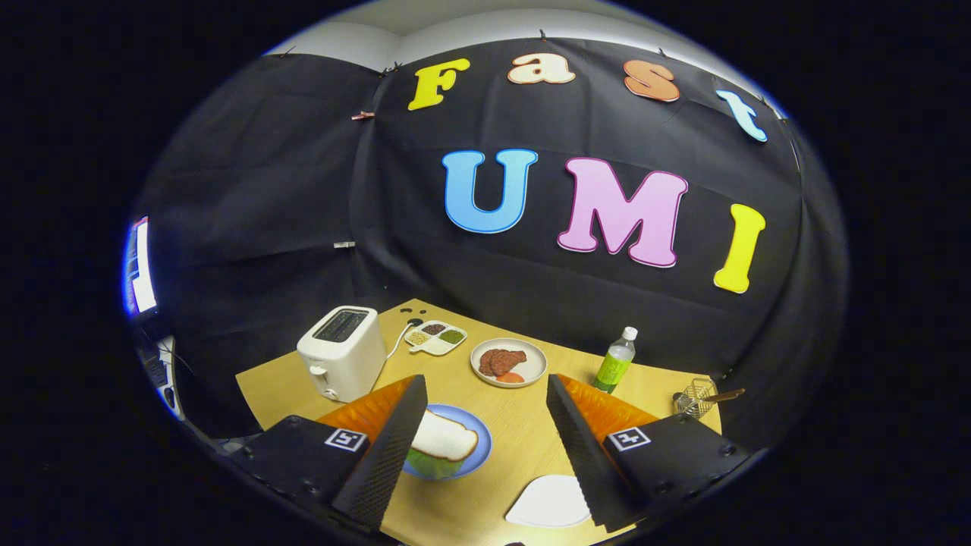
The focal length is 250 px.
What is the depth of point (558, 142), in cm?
58.5
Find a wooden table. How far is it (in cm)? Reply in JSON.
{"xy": [523, 425], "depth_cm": 42.3}
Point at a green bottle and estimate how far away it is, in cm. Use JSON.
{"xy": [615, 360], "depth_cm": 45.8}
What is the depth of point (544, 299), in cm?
77.4
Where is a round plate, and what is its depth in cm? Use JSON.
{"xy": [530, 371], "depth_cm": 59.9}
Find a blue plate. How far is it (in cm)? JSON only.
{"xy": [479, 447], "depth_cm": 34.8}
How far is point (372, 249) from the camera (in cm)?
99.2
